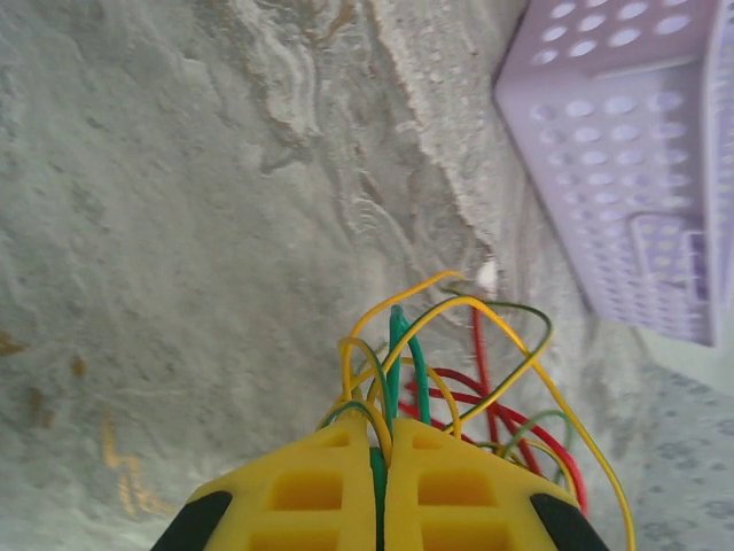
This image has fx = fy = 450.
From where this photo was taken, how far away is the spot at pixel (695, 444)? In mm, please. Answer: Its depth is about 658 millimetres.
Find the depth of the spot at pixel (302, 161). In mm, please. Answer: 127 millimetres.
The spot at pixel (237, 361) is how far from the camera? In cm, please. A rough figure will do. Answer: It's roughly 12 centimetres from the lens.
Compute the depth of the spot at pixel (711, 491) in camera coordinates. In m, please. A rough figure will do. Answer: 0.62 metres from the camera.
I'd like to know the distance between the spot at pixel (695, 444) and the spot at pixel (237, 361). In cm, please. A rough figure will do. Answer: Around 78 centimetres, point to point.
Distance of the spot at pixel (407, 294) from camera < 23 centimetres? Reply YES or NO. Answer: YES.
